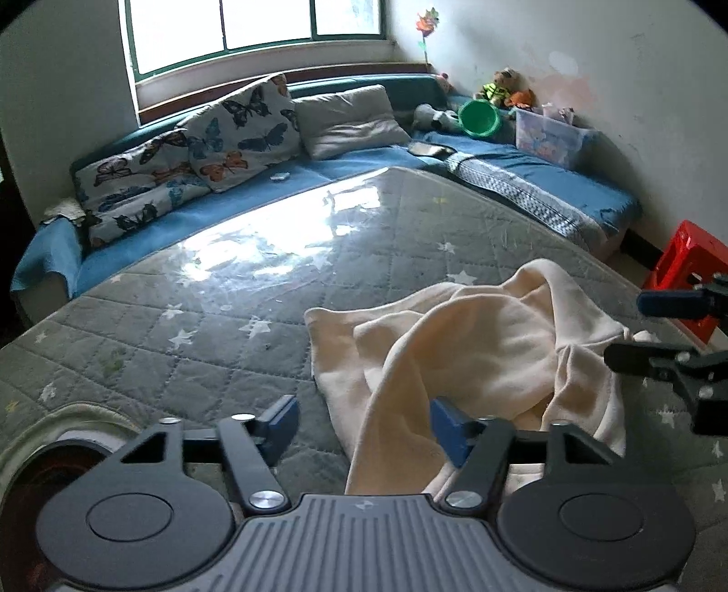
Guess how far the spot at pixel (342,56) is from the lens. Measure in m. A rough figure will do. Depth: 2.07 m.
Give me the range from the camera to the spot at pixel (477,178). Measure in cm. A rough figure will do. Roughly 138 cm.
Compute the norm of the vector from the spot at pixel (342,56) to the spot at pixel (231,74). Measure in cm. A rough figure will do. 90 cm
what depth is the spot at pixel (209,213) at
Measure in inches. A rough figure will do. It's roughly 46 in from the lens.
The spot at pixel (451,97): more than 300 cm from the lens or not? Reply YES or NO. NO
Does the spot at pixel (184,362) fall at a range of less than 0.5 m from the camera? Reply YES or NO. YES
